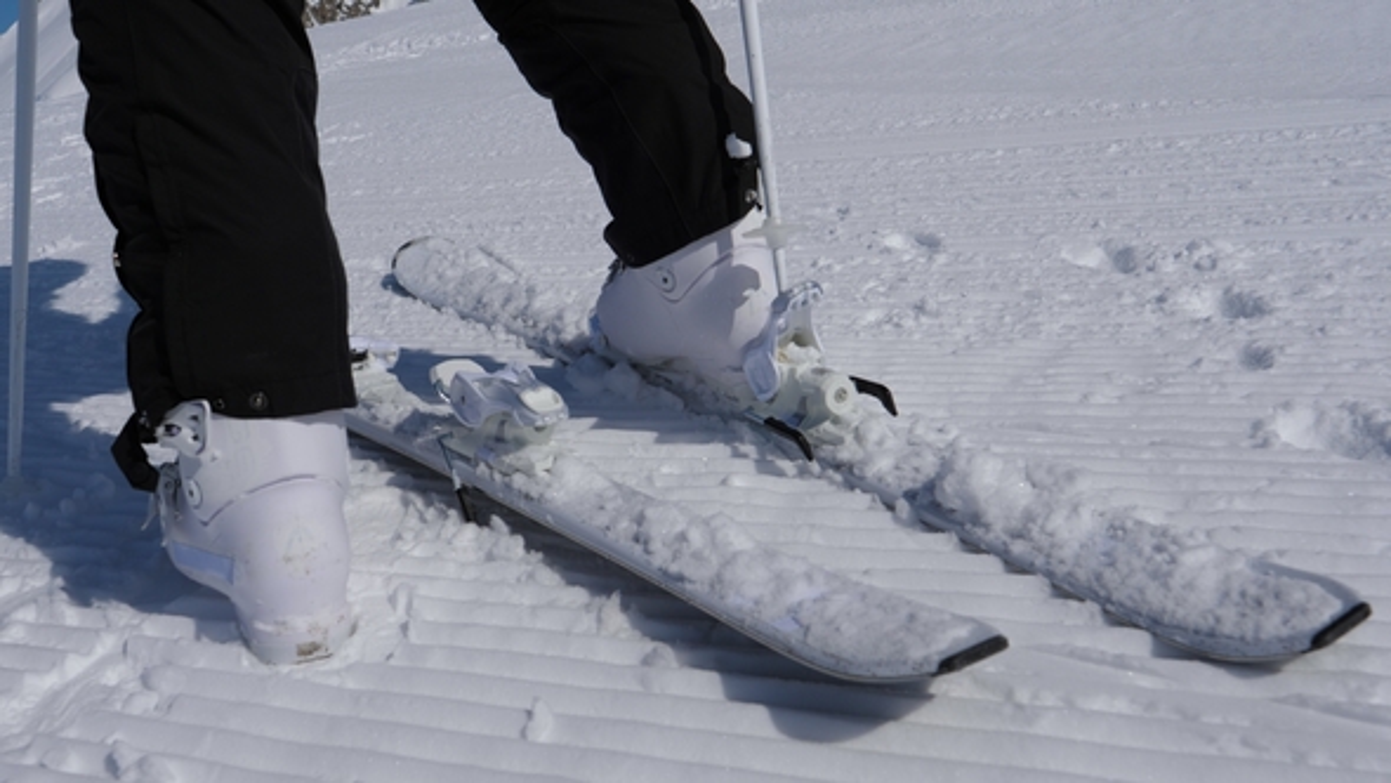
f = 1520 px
The ski binding heel piece seen at (500,416) and the ski seen at (944,501) sit about 58 cm from each other.
The ski seen at (944,501) sits 186 cm from the camera.
